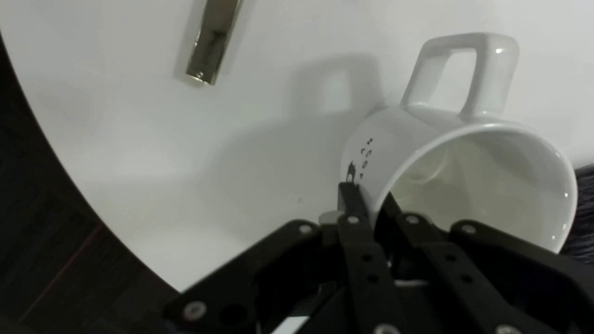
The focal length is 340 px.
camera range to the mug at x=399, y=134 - 16 centimeters.
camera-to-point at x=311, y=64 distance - 21 centimeters.
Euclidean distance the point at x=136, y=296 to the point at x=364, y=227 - 132 centimeters.
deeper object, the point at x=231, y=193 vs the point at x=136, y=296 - The point at x=136, y=296.
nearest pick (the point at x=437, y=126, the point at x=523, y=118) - The point at x=437, y=126.
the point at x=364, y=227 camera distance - 12 centimeters.
